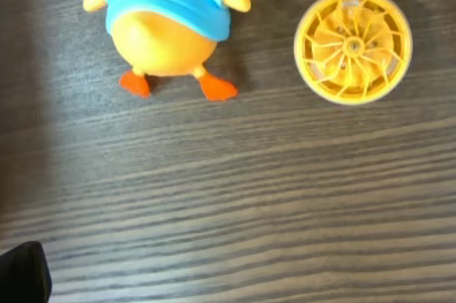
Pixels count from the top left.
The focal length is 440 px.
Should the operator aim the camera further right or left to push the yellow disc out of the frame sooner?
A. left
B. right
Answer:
A
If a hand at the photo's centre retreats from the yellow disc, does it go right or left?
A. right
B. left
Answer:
B
